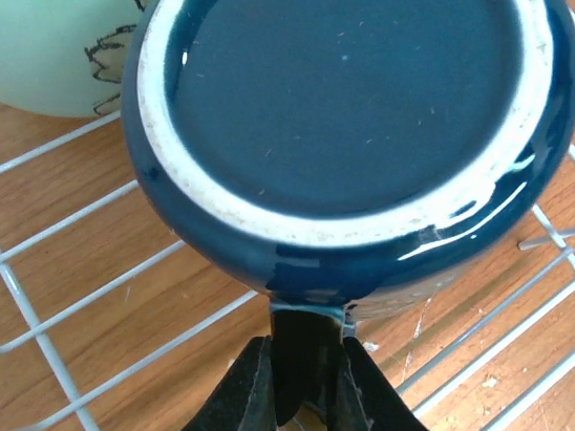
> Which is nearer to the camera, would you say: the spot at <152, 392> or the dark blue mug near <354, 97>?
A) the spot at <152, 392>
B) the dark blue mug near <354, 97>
B
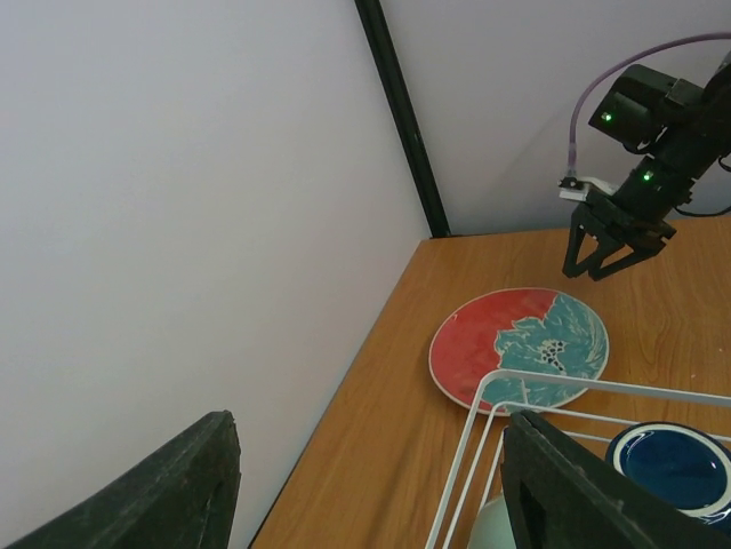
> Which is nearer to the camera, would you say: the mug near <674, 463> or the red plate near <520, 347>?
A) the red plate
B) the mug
B
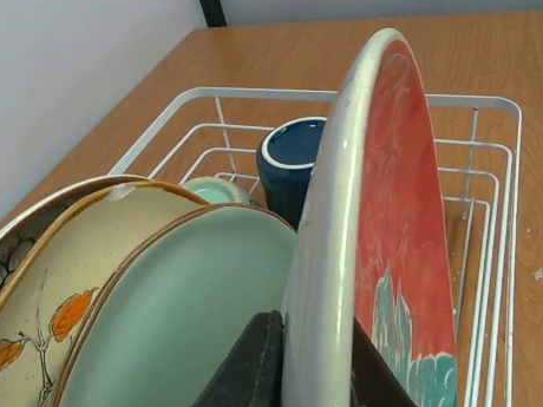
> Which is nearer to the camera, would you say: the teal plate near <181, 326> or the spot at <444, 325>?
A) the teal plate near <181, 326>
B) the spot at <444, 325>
A
